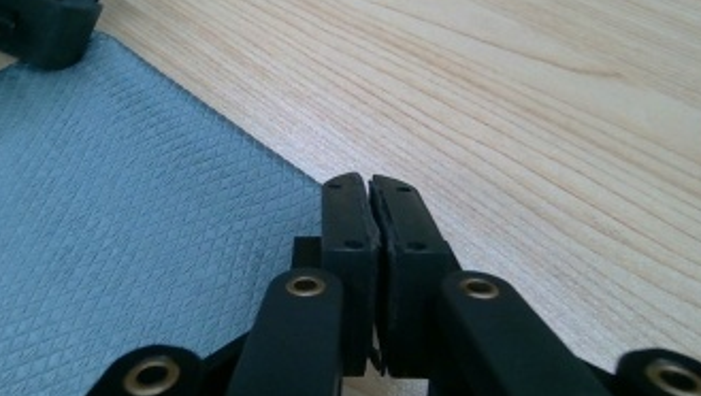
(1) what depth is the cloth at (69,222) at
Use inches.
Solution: 3.8 in
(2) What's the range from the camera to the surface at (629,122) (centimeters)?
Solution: 14.1 cm
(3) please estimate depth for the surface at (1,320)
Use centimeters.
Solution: 10.0 cm
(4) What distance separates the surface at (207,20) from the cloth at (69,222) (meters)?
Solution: 0.087 m
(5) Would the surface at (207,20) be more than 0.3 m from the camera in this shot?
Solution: No
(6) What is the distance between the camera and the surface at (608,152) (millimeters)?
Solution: 134 mm
